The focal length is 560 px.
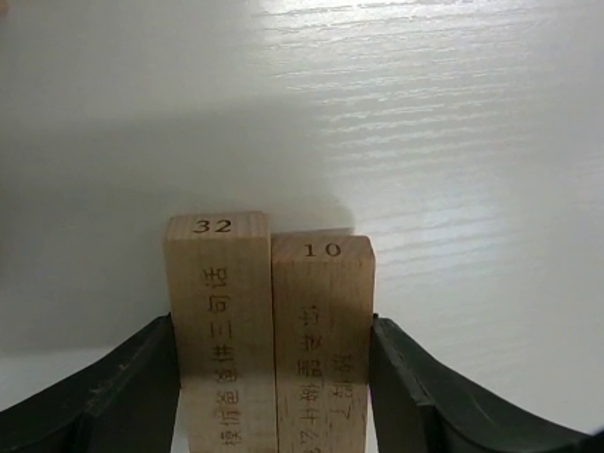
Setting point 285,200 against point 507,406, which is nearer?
point 507,406

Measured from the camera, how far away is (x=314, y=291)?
13.2 cm

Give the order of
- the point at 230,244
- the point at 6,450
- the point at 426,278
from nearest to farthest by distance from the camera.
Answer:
1. the point at 6,450
2. the point at 230,244
3. the point at 426,278

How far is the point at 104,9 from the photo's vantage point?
115mm

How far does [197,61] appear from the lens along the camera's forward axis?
122mm

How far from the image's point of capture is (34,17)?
11.3 centimetres

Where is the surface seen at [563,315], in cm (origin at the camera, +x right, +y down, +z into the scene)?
(8.0, 2.7, 16.8)

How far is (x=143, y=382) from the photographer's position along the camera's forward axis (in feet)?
0.349

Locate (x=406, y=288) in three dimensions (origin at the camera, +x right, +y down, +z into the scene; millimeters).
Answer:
(29, 17, 155)

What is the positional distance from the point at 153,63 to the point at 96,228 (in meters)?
0.041

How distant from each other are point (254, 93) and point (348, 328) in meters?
0.060

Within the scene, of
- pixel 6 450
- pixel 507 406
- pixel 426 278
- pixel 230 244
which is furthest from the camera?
pixel 426 278

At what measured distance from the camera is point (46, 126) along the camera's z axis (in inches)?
4.79

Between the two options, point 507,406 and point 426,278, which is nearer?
point 507,406

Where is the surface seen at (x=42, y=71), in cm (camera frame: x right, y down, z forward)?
(-5.4, -3.2, 11.7)

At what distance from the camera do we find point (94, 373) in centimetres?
9.8

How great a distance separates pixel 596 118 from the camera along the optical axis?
0.473 feet

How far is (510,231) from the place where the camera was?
15.3cm

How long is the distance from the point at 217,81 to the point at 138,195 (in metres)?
0.032

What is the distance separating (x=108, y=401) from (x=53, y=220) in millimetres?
59

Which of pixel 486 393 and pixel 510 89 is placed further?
pixel 510 89

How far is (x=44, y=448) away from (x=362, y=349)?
88 millimetres

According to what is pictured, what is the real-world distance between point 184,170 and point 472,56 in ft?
0.237
